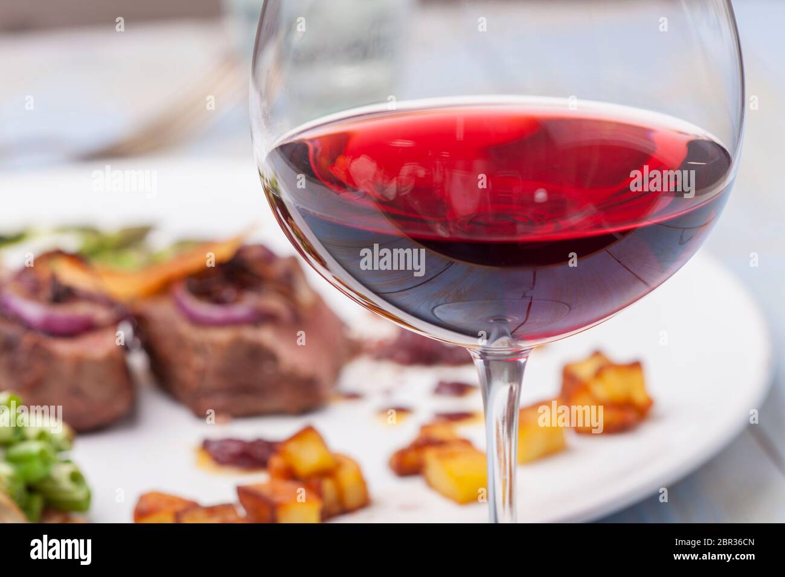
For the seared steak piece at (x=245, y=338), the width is 2.4 inches.
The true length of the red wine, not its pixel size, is 3.3 inches.
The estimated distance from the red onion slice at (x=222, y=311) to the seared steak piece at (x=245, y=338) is 0.5 inches.
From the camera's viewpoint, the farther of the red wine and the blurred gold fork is the blurred gold fork.
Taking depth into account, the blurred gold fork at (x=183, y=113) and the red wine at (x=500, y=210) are 16.2 inches apart.
